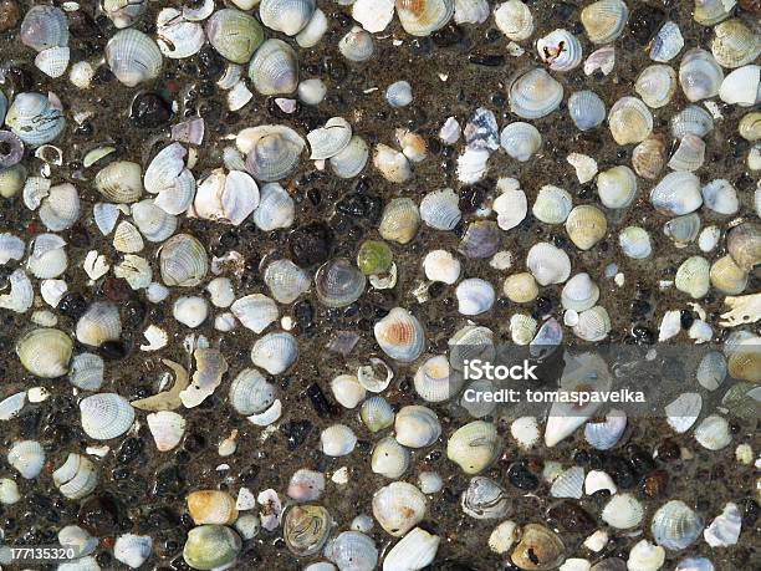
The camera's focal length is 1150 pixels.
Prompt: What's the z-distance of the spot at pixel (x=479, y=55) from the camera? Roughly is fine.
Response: Roughly 21 in.

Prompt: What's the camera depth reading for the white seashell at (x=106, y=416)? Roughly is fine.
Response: Roughly 21 in.

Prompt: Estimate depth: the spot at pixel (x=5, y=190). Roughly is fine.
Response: Roughly 21 in.

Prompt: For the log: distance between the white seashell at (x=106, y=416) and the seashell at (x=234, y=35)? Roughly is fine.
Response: Roughly 7 in.

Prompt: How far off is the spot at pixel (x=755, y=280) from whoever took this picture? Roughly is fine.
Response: Roughly 21 in.

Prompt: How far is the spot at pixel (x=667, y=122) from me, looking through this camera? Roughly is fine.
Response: Roughly 21 in.

